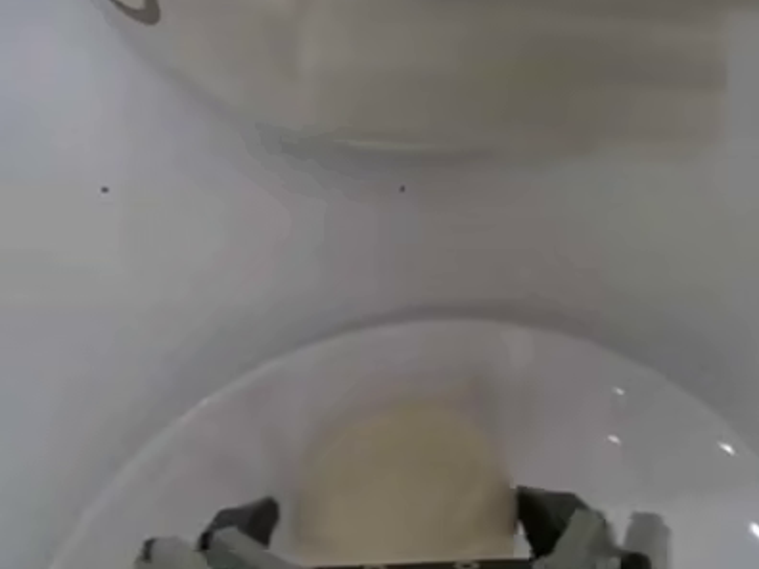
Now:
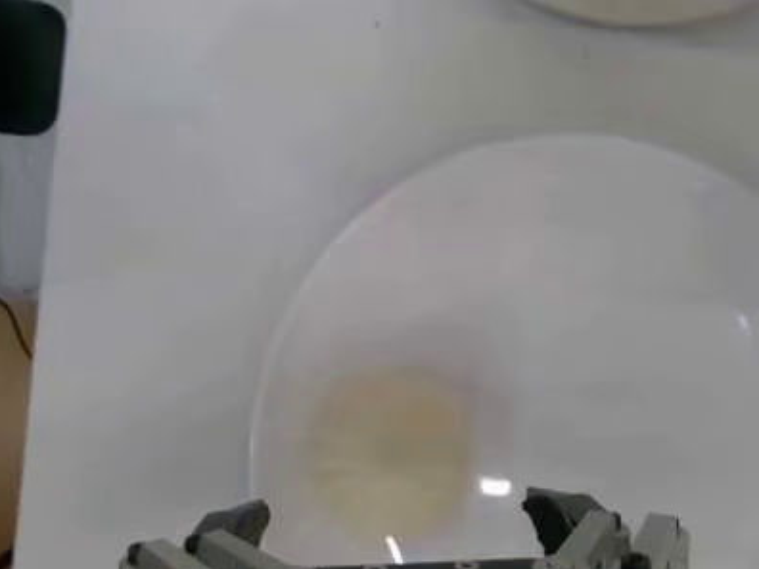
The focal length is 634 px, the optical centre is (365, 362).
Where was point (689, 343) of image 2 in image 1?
hidden
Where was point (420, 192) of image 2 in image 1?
[188, 421]
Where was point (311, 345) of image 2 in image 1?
out of view
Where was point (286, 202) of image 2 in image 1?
[5, 454]
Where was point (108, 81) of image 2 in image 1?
out of view
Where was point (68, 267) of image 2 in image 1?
out of view
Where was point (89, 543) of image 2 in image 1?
out of view
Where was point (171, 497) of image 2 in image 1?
out of view
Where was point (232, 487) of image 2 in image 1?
out of view
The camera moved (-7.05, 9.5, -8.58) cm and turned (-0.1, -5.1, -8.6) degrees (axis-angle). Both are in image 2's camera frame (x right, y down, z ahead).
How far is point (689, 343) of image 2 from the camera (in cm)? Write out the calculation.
Same point in image 1: hidden, so can't triangulate
Estimated depth: about 32.9 cm
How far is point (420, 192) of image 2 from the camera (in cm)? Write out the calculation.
Same point in image 1: (188, 421)
Lens distortion: small
Corrected for the turn = (188, 421) rotated by (0.1, 5.1, 8.6) degrees = (241, 396)
Parallax in y = 396 - 192 = 204 px
Pixels from centre = 396 - 362 = 34 px
Depth = (focal length * move down - pixels from centre * move ahead) / parallax = (634 * 9.5 - 34 * (-8.58)) / 204 = (6023 - (-291.72)) / 204 = 6314.72 / 204 = 31.0 cm
